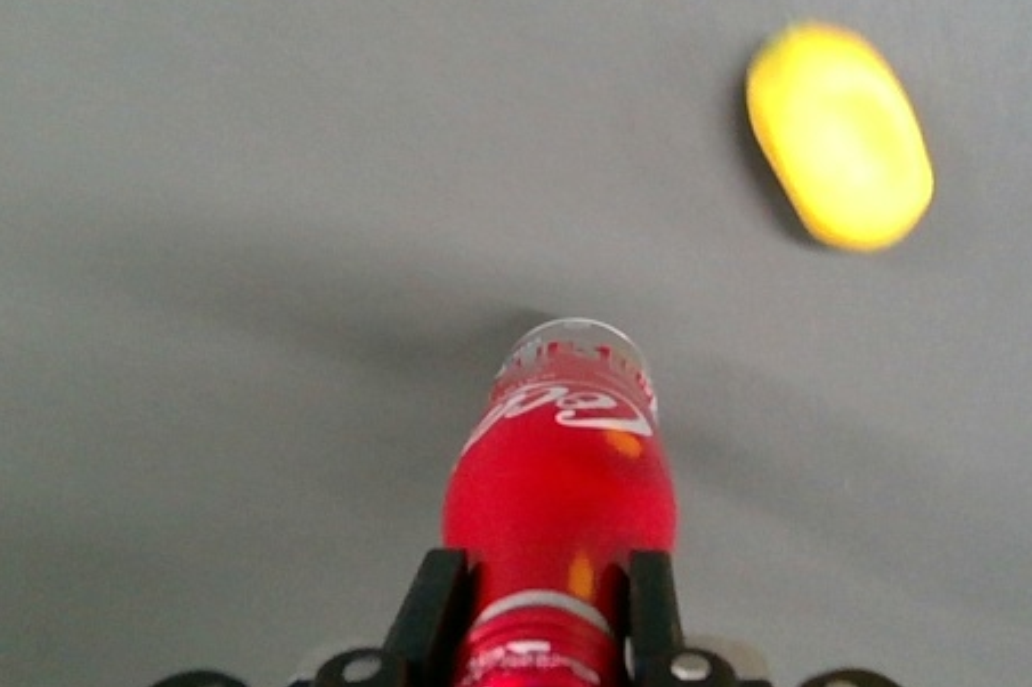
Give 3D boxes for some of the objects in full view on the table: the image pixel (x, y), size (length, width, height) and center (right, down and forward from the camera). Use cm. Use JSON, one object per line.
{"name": "yellow lemon", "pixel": [829, 115], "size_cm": [8.2, 5.0, 3.7], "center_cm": [11.4, -7.5, 30.8]}

